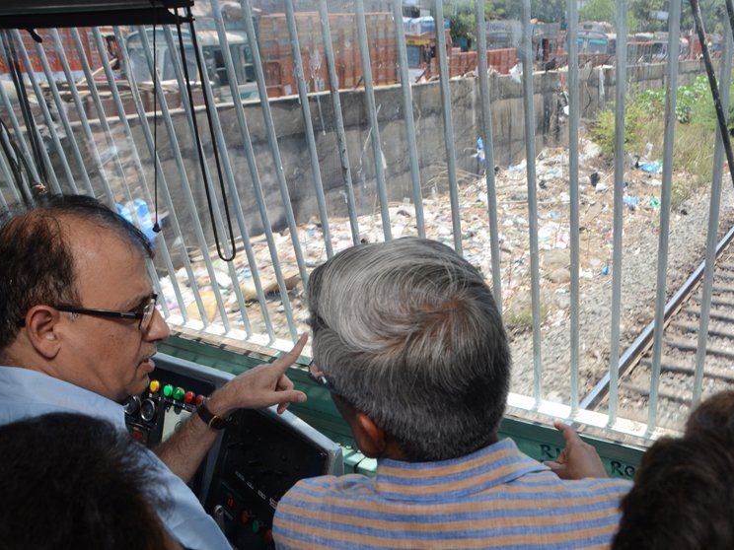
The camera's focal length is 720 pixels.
Can you tell me which is farther away, the black cable at 211,133 or the eyeglasses at 111,313?
Answer:
black cable
Is point 546,76 or is point 61,275 the farther one from the camera?
Answer:
point 546,76
What's the spatial distance between the black cable at 211,133 and the eyeglasses at 111,313 in m? Digits only.
Answer:
0.448
I need the actual distance from point 61,275 to point 587,50, not the on-screen one. Report lengths in m. Digits only.
Answer:
0.737
Depth of point 110,375 from the viewer in m? Digits only.
Answer:
0.935
Need depth of point 587,50 from the camera. Report lengths in m. Digits only.
Answer:
0.979
